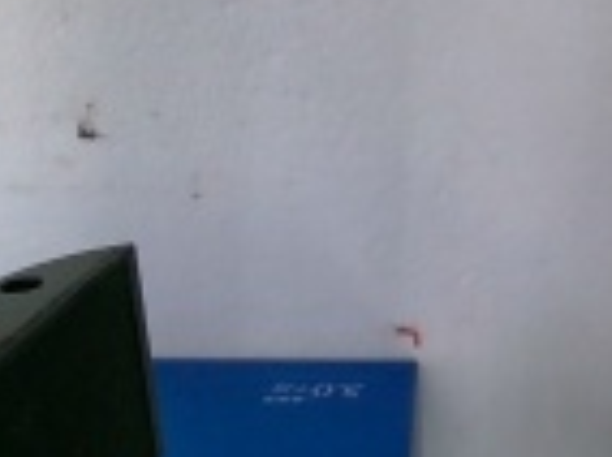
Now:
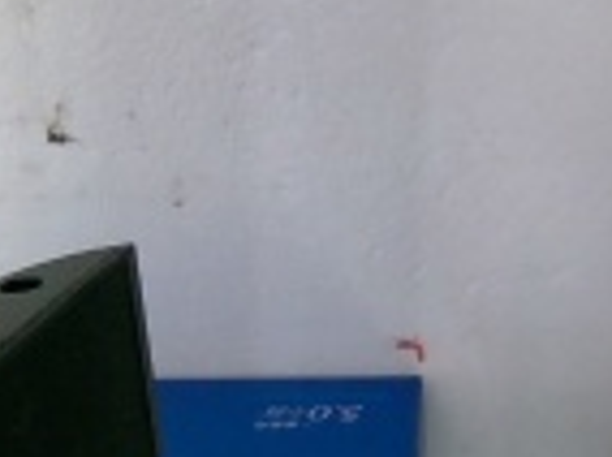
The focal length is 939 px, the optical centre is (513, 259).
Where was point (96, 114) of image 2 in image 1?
[124, 113]
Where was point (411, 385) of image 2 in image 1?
[408, 368]
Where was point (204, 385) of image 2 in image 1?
[218, 365]
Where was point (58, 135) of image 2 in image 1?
[88, 132]
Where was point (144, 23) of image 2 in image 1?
[169, 30]
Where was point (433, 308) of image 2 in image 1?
[429, 296]
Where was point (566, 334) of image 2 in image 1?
[552, 322]
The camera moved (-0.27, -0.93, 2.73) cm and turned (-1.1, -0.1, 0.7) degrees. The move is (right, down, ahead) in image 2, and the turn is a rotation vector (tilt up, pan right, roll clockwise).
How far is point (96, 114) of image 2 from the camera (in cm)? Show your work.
In image 1: (124, 113)
Lens distortion: small
Without the rotation = (124, 113) rotated by (1.1, 0.1, -0.7) degrees = (123, 99)
Parallax in x = 123 - 96 = 27 px
Pixels from centre = 123 - 513 = -390 px
Depth = (focal length × move right - pixels from centre × move ahead) / parallax = (939 × (-0.27) - (-390) × 2.73) / 27 = (-253.53 - (-1064.7)) / 27 = 811.17 / 27 = 30.0 cm
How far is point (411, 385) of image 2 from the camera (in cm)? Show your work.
In image 1: (408, 368)
Lens distortion: small
Without the rotation = (408, 368) rotated by (1.1, 0.1, -0.7) degrees = (411, 351)
Parallax in y = 351 - 385 = -34 px
Pixels from centre = 351 - 259 = 92 px
Depth = (focal length × move down - pixels from centre × move ahead) / parallax = (939 × (-0.93) - 92 × 2.73) / (-34) = (-873.27 - 251.16) / (-34) = -1124.43 / (-34) = 33.1 cm
